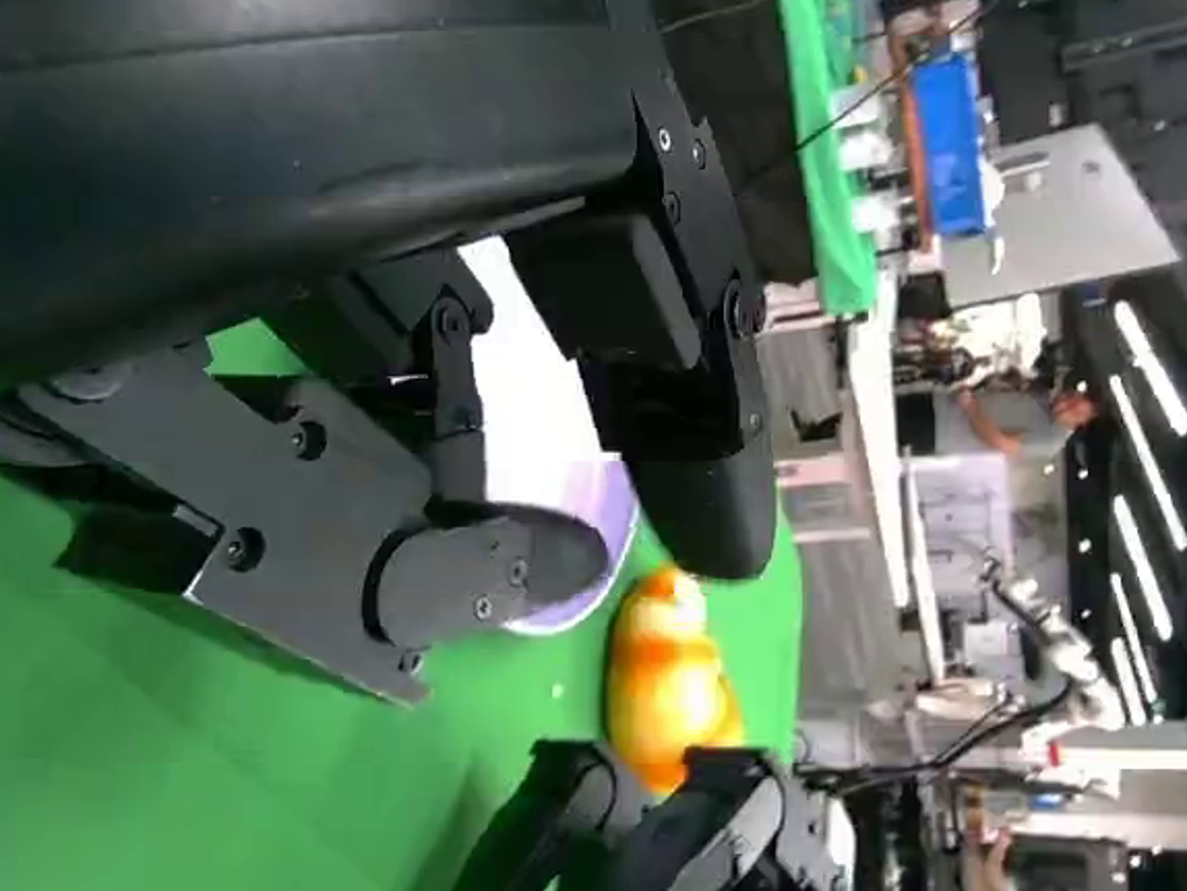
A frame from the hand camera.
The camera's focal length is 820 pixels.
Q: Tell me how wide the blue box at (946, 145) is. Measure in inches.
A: 3.2 in
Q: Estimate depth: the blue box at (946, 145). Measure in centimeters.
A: It's 113.2 cm away.
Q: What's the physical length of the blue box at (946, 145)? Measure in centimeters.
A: I make the blue box at (946, 145) about 25.2 cm.
